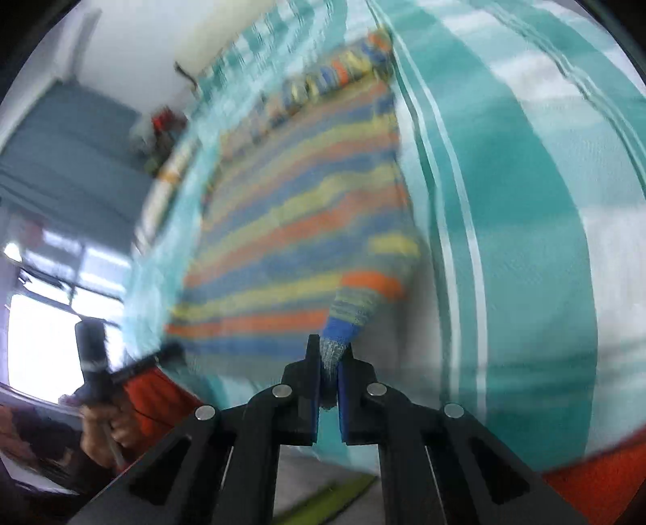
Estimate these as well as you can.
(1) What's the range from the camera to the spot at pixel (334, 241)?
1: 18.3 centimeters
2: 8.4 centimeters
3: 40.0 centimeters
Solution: 1
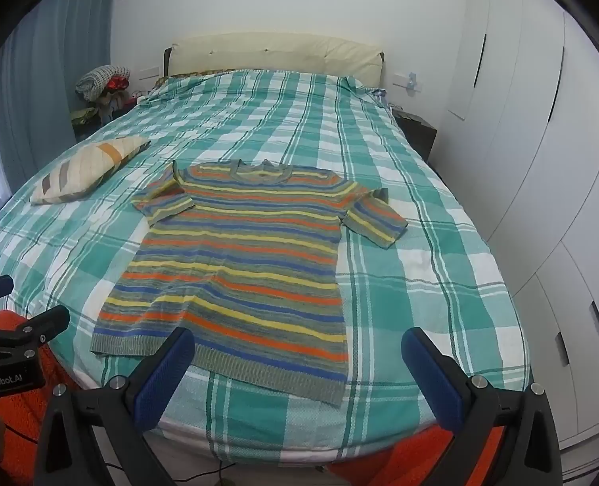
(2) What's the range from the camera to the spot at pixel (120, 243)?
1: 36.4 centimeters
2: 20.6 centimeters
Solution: 1
